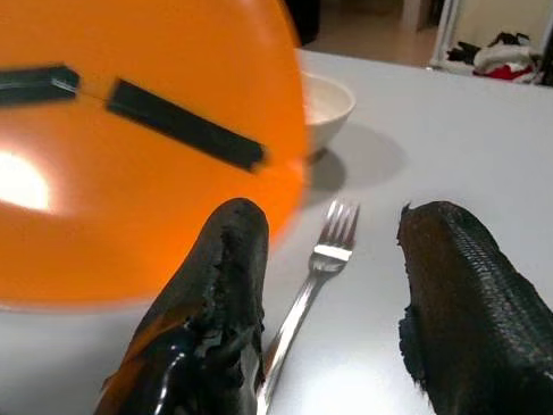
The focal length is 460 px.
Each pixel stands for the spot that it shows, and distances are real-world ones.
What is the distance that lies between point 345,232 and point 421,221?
249mm

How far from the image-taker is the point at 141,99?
0.694 ft

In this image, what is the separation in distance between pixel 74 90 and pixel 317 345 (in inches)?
6.84

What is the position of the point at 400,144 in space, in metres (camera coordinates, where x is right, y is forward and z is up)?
(0.126, 0.463, 0.064)

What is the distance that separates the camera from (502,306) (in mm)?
63

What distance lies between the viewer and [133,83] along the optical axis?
211mm

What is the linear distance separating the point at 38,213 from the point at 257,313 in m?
0.147

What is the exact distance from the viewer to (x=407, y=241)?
9.7cm

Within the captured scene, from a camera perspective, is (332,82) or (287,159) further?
(332,82)

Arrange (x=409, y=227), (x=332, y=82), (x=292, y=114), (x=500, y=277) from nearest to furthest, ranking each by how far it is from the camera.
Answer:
1. (x=500, y=277)
2. (x=409, y=227)
3. (x=292, y=114)
4. (x=332, y=82)

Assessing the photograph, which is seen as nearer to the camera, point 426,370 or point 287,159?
point 426,370

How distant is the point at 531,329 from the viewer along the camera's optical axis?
59 mm

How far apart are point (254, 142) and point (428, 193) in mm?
205

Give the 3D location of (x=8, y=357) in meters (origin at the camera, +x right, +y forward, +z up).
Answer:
(-0.132, 0.241, -0.074)

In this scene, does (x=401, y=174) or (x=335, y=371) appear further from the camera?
(x=401, y=174)

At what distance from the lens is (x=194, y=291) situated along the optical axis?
68 mm

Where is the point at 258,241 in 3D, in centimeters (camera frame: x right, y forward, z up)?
(-0.3, 9.3, -0.7)

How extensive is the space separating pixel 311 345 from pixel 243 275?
19.0cm

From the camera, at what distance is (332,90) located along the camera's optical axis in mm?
471

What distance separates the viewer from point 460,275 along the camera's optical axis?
2.83 inches

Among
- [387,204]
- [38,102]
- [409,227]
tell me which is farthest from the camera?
[387,204]

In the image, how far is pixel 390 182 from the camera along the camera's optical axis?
402mm

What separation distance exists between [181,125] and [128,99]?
0.084 feet
